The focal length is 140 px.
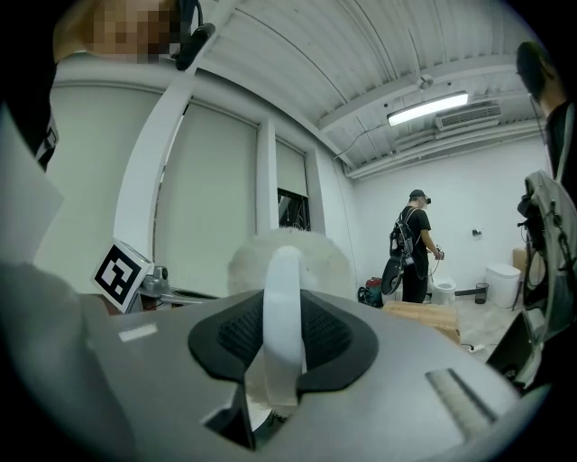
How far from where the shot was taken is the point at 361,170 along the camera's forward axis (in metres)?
2.336

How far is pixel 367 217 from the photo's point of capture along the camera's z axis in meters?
2.563

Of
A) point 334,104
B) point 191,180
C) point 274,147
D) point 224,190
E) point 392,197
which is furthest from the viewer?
point 392,197

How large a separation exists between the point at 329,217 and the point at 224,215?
1.303 metres

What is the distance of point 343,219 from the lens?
2088mm

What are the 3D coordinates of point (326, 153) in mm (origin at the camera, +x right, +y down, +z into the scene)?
(675, -1271, 2143)

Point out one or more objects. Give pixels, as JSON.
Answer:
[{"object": "person", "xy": [415, 245]}]

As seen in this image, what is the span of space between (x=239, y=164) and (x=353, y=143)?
6.588ft

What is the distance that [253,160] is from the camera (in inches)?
51.71

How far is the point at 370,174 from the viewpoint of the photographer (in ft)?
8.243

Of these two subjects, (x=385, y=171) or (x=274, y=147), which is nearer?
(x=274, y=147)

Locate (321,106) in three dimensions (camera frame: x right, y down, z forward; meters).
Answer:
(0.455, -1.630, 1.461)

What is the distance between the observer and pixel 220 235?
0.993 m

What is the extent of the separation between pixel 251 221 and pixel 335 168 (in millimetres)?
1908

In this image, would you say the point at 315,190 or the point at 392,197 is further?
the point at 392,197

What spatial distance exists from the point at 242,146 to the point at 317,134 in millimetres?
1152

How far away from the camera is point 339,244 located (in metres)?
1.875

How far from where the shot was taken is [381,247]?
2.310m
